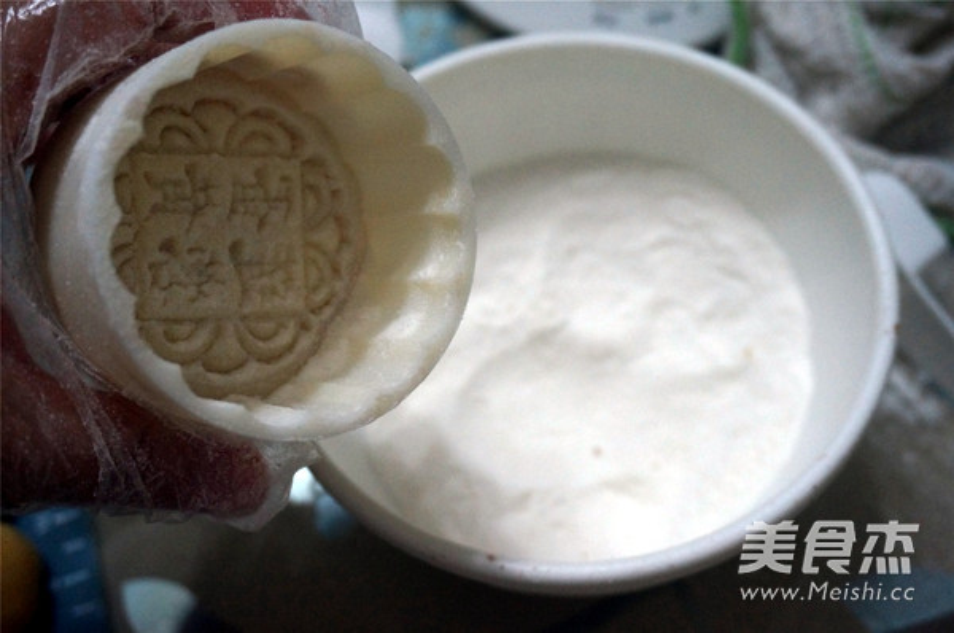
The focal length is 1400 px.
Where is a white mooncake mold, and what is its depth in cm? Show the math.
Pixel: (261, 229)
Endpoints: (38, 204), (471, 258)
Apparent size = sqrt((471 - 38)^2 + (258 - 204)^2) = 436 px
Actual size: about 6.7 cm
Distance = focal length * actual size / apparent size = 1400 * 6.7 / 436 = 21.5 cm
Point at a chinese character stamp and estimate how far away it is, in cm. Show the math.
Pixel: (236, 233)
Endpoints: (220, 70), (248, 395)
Apparent size = sqrt((248 - 220)^2 + (395 - 70)^2) = 326 px
Actual size: about 5.0 cm
Distance = focal length * actual size / apparent size = 1400 * 5.0 / 326 = 21.5 cm
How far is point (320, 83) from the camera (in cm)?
21.9
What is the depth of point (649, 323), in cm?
29.5
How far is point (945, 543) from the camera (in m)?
0.278
